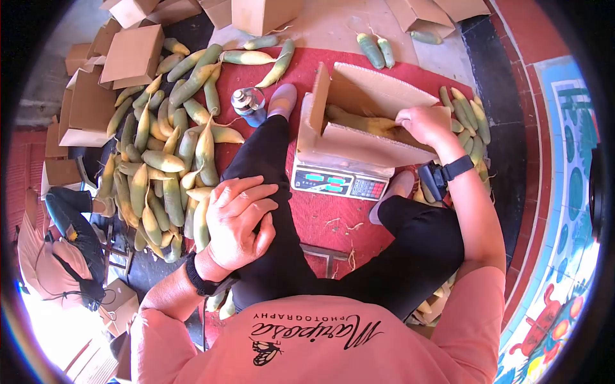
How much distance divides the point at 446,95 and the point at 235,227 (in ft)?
3.216

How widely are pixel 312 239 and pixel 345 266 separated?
0.181 metres

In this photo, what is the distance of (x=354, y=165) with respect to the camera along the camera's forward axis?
592 millimetres

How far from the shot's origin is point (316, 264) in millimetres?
739

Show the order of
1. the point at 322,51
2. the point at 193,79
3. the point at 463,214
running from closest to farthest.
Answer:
the point at 463,214 → the point at 193,79 → the point at 322,51

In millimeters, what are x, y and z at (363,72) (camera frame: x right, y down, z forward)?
(116, -242, 329)

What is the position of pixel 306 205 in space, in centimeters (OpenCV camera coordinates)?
(0.1, 4.5, 71.2)

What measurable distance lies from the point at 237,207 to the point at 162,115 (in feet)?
2.228

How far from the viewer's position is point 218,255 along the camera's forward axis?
24.0cm

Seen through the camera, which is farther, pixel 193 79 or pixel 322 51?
pixel 322 51

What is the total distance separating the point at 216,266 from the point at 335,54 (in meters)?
0.792

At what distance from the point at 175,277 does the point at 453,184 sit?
467mm

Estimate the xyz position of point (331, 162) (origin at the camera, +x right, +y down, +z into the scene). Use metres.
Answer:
(0.077, -0.091, 0.584)

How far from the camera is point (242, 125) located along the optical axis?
612 mm

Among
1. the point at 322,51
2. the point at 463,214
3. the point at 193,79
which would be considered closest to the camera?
the point at 463,214

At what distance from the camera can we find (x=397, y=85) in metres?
0.333

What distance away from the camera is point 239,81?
63.8cm

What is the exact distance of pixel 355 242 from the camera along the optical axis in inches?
29.14

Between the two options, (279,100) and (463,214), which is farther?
(279,100)

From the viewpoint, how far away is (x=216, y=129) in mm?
608

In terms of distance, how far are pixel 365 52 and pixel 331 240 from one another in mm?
762

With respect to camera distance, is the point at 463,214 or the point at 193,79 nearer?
the point at 463,214

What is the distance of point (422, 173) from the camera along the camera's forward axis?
12.40 inches
